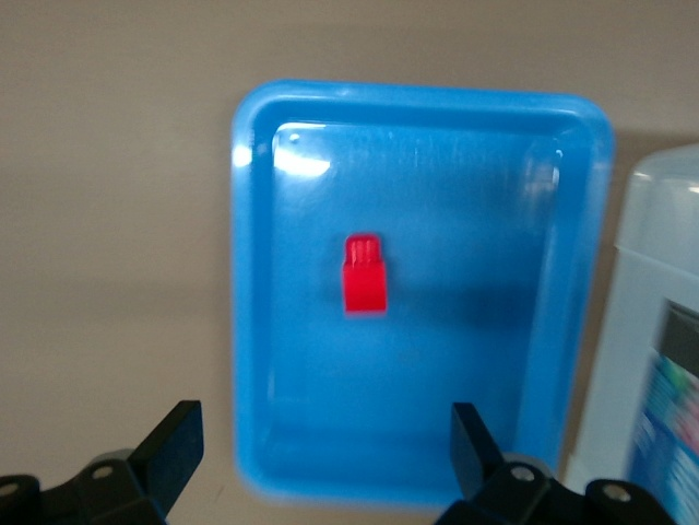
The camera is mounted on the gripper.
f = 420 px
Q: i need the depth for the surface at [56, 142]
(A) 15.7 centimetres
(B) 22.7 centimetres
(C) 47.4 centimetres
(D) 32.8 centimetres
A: D
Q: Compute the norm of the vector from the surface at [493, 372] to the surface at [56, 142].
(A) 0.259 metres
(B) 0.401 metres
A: B
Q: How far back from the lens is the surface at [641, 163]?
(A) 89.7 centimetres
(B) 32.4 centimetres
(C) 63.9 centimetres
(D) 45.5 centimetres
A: B
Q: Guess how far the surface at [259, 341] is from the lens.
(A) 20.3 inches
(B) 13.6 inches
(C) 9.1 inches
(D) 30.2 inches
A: B
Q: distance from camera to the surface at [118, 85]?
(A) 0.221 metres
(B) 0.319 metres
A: B
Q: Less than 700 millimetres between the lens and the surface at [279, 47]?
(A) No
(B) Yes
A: B
